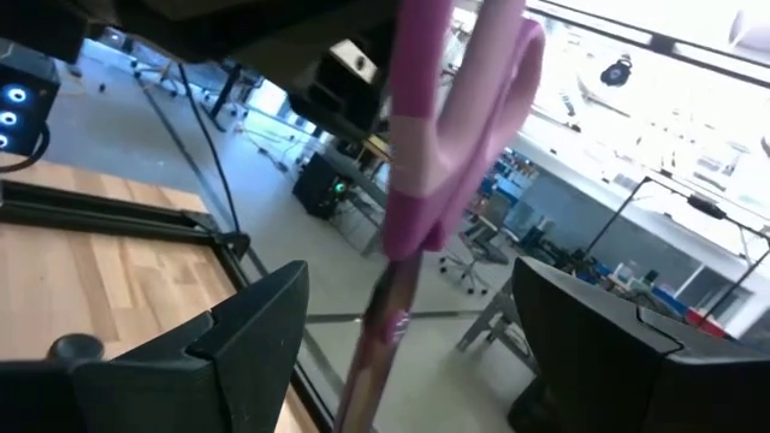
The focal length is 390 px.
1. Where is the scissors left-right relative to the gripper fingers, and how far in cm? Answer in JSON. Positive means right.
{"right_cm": 0.4}
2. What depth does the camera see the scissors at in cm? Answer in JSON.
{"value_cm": 8.8}
